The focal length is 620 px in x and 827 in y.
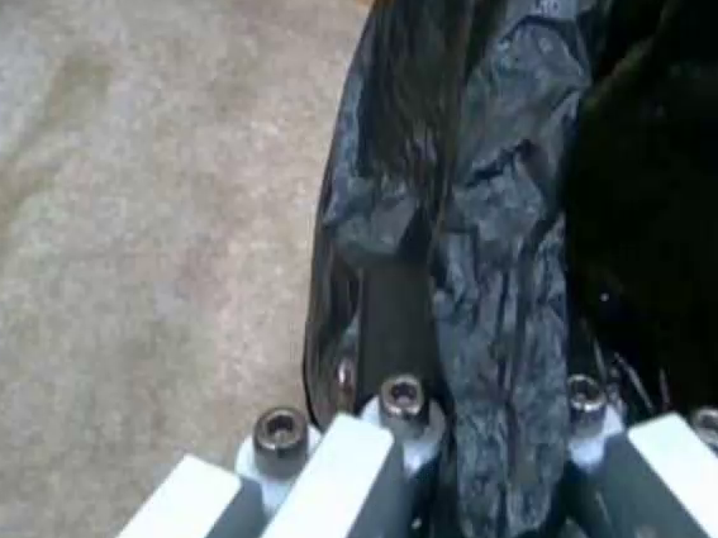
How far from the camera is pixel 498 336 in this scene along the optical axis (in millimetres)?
96

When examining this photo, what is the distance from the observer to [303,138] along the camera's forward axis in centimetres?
60.2

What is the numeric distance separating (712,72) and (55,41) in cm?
55.9

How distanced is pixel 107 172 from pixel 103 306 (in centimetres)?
10.0

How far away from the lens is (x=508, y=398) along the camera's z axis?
9.3 cm

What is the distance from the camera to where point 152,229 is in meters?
0.510

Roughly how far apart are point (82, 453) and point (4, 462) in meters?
0.044

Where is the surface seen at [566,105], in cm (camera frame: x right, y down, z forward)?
(3.6, -2.1, 10.6)

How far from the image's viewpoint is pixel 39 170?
20.05 inches

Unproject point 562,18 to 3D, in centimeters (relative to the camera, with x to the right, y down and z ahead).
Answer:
(3.6, -3.3, 10.8)

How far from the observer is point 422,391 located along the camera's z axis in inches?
3.93

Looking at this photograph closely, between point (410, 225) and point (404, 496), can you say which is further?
point (410, 225)

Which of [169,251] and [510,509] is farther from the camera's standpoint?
[169,251]

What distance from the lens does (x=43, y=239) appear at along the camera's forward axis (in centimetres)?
48.2

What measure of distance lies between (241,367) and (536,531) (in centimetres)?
39.8

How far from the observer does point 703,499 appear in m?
0.074

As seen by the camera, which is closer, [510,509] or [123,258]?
[510,509]

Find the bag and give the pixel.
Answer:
[498, 212]
